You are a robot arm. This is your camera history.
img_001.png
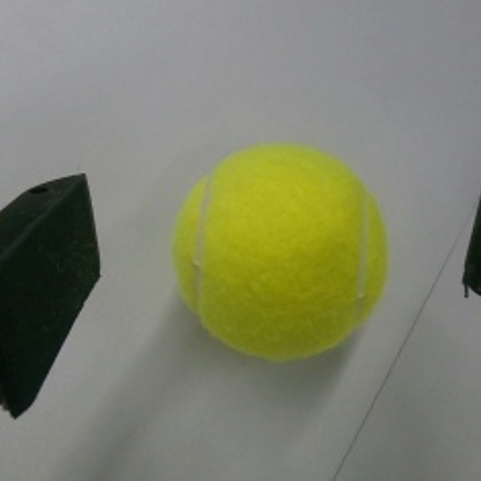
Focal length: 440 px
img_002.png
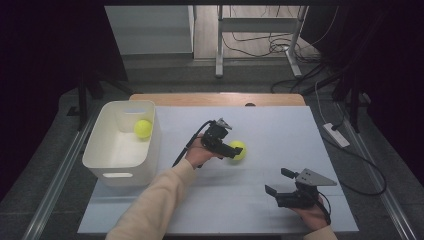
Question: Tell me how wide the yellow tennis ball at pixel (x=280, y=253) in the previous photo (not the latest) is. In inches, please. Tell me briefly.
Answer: About 2.4 in across.

